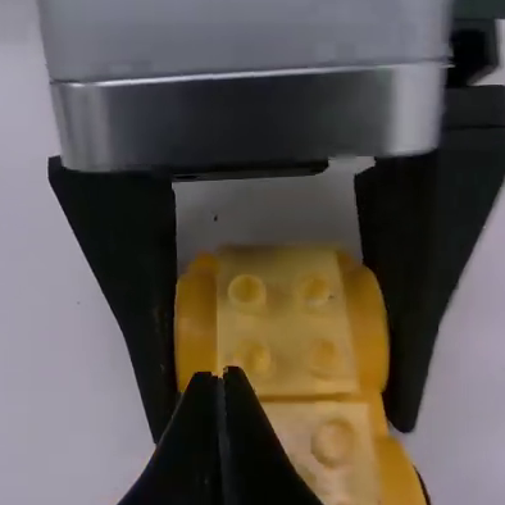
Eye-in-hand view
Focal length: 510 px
finger alignment to the rounded silvery block at (245,22): right: 0 inches, up: 3 inches
